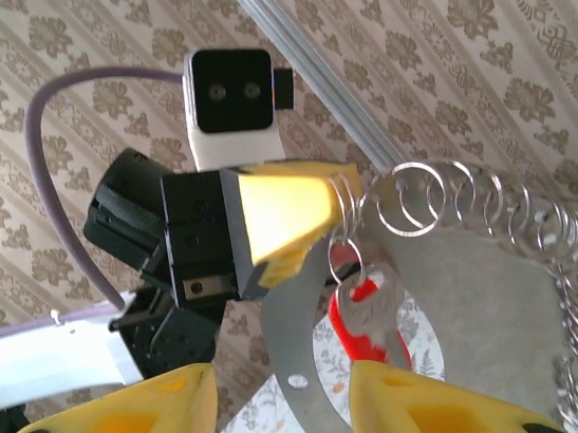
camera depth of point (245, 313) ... 82.2 cm
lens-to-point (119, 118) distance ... 72.7 cm
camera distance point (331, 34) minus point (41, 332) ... 41.3 cm
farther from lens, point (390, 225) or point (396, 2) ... point (396, 2)
